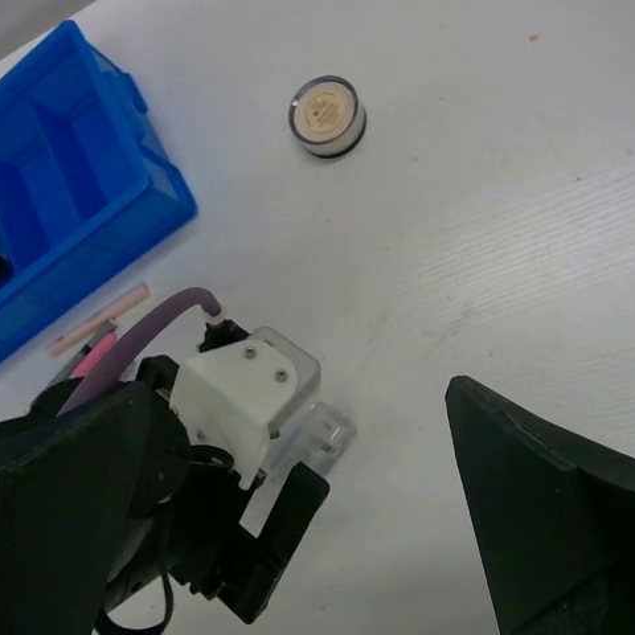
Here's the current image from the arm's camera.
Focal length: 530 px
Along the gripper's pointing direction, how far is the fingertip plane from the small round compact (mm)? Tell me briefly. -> Approx. 322 millimetres.
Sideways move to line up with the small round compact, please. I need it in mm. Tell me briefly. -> For the small round compact: 18 millimetres to the right.
